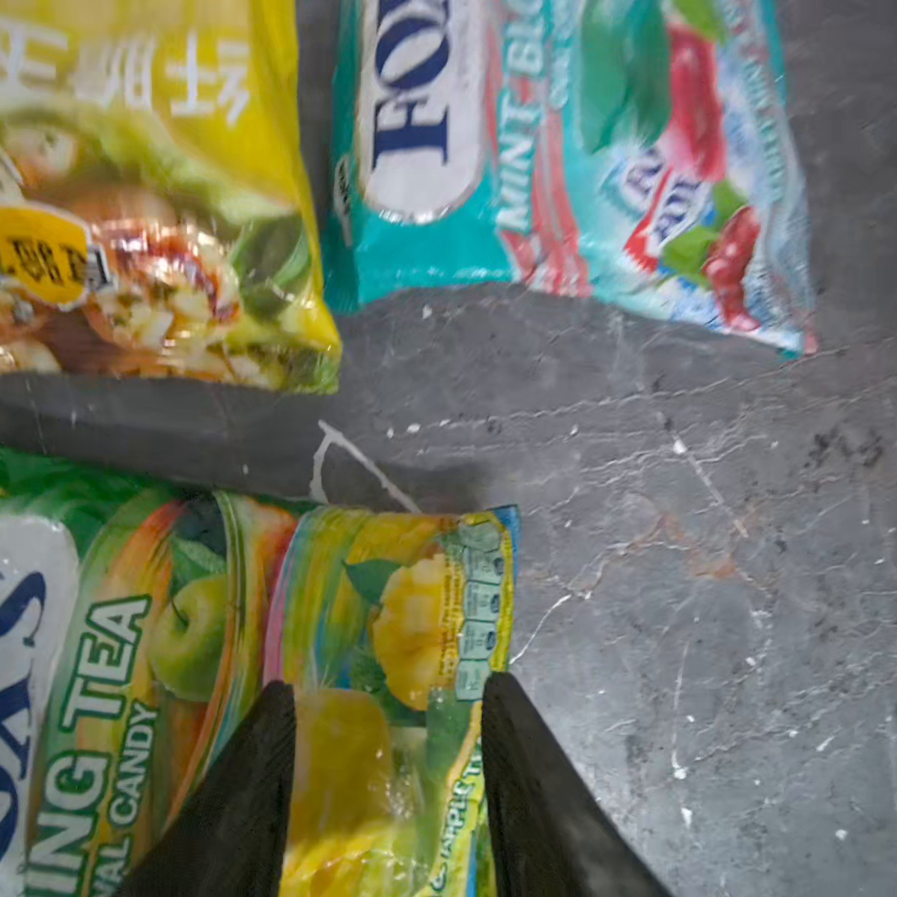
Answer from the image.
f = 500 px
To slide the packet at pixel (99, 606) away from the centre of the photo, which side of it should you push on, left or right? Right
Poking the bag at pixel (38, 195) so it moves toward the image's vertical centre line: right or left side? Left
If you guide a person facing the camera toward the packet at pixel (99, 606) by clock directions, with 12 straight ahead, is it closer to 3 o'clock or 9 o'clock? 3 o'clock
